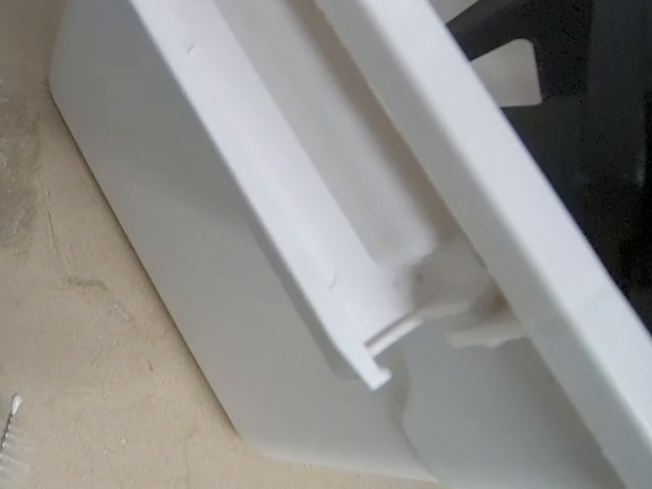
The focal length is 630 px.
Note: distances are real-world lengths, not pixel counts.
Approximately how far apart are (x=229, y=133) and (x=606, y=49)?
87mm

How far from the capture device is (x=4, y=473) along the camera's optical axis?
0.202m

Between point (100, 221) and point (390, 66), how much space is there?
173 mm

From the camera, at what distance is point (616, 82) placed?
155 mm

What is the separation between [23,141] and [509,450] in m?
0.199

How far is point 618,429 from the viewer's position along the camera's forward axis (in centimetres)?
11.9

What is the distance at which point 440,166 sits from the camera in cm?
11.6

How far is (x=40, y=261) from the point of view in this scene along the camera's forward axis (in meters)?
0.231

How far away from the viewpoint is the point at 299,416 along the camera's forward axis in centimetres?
21.7

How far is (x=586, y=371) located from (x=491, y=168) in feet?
0.108

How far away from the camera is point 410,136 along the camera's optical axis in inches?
4.59

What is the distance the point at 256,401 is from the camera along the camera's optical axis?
23.2 cm

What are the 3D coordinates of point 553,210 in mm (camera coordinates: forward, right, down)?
(120, 34, -5)

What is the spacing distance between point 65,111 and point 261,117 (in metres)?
0.150

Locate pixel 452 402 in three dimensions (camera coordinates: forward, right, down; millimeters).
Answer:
(161, 25, 33)

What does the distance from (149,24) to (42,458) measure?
0.164 metres

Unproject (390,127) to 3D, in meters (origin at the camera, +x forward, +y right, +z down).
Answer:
(0.126, 0.010, -0.020)

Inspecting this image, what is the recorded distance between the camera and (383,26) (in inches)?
4.44
